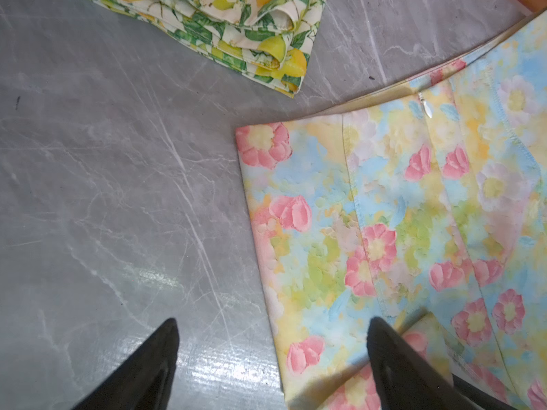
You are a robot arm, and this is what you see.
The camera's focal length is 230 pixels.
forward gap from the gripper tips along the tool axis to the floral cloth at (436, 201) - 146 millimetres
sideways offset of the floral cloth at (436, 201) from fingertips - 166 millimetres to the right
